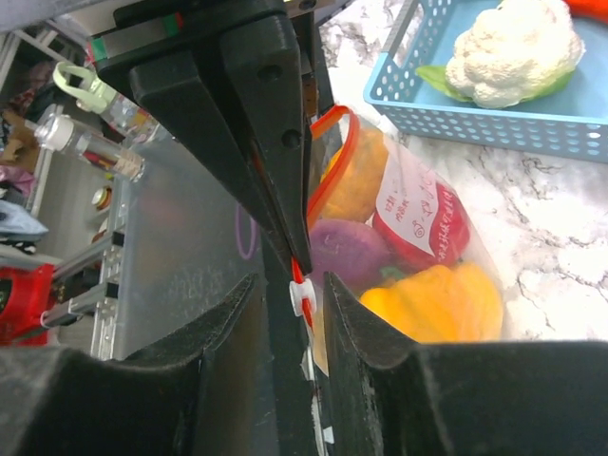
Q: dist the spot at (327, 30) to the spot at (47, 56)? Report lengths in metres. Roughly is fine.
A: roughly 2.5 m
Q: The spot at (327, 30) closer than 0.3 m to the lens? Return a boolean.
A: false
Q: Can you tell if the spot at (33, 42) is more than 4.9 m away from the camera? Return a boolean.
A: false
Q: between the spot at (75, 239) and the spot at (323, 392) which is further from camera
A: The farther one is the spot at (75, 239).
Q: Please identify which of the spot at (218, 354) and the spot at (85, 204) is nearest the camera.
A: The spot at (218, 354) is closest.
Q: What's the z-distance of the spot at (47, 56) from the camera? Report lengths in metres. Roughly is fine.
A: Its depth is about 2.3 m.
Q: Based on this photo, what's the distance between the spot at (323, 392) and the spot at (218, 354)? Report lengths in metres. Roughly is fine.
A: Looks like 0.4 m.
